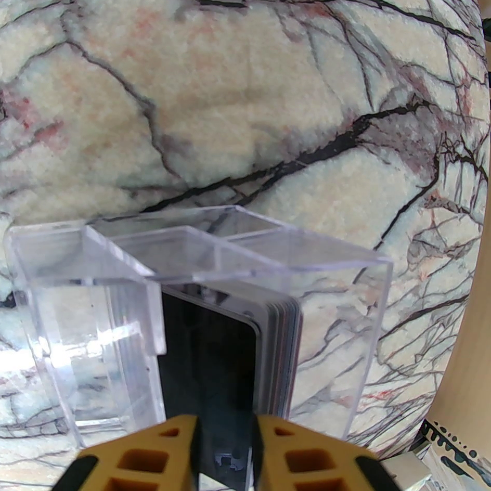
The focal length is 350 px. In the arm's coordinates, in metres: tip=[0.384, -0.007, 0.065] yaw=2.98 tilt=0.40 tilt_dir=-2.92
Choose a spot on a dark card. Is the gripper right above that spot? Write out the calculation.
Dark card: pixel (210, 363)
Going straight down, the gripper lands at: (237, 400)
Offset right in the picture: about -0.006 m
Offset up in the picture: about 0.009 m
Picture right, in the arm's axes = (cos(yaw), sin(yaw)) = (cos(2.98), sin(2.98)) = (-0.987, 0.161)
Picture up, in the arm's axes = (-sin(yaw), cos(yaw)) = (-0.161, -0.987)
Move = offset right * picture right + offset up * picture up = -0.006 * (-0.987, 0.161) + 0.009 * (-0.161, -0.987) = (0.004, -0.010) m
Target = tip + move = (0.384, -0.007) + (0.004, -0.010) = (0.388, -0.017) m
Distance to move = sqrt(0.004^2 + (-0.010)^2) = 0.011 m
Lined up (within 0.02 m)? 0.011 < 0.02, so yes
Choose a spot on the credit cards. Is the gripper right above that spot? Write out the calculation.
Credit cards: pixel (283, 353)
Going straight down, the gripper lands at: (237, 400)
Offset right in the picture: about 0.010 m
Offset up in the picture: about 0.017 m
Picture right, in the arm's axes = (cos(yaw), sin(yaw)) = (cos(2.98), sin(2.98)) = (-0.987, 0.161)
Picture up, in the arm's axes = (-sin(yaw), cos(yaw)) = (-0.161, -0.987)
Move = offset right * picture right + offset up * picture up = 0.010 * (-0.987, 0.161) + 0.017 * (-0.161, -0.987) = (-0.013, -0.015) m
Target = tip + move = (0.384, -0.007) + (-0.013, -0.015) = (0.371, -0.022) m
Distance to move = sqrt((-0.013)^2 + (-0.015)^2) = 0.01985 m
Lined up (within 0.02 m)? 0.01985 < 0.02, so yes
